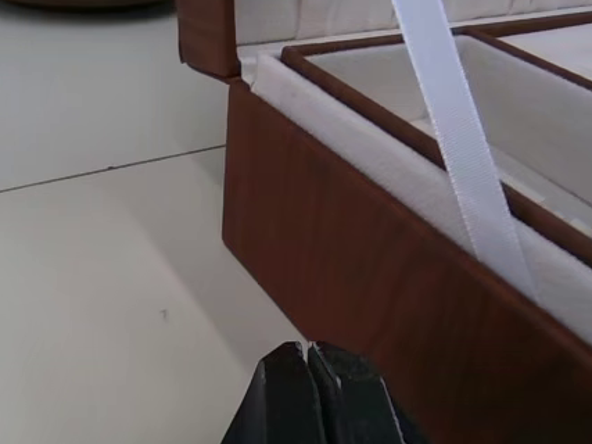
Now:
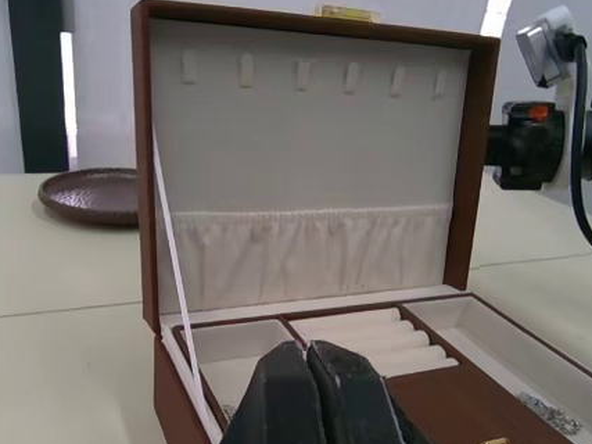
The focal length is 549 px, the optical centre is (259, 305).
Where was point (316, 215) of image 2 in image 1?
out of view
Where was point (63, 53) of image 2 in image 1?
out of view
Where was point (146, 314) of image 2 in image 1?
[201, 58]
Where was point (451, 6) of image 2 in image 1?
out of view
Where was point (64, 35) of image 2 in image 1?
out of view
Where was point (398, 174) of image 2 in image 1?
out of view
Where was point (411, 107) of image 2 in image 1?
out of view
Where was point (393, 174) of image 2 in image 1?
out of view
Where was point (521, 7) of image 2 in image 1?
out of view
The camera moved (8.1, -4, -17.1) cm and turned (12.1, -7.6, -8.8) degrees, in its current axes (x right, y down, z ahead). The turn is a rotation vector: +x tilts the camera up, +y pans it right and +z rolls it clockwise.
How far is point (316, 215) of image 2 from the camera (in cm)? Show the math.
Same point in image 1: out of view, so can't triangulate
Depth by eye ≈ 35.8 cm
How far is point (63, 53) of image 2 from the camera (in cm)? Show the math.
Same point in image 1: out of view, so can't triangulate
Depth by eye ≈ 73.9 cm
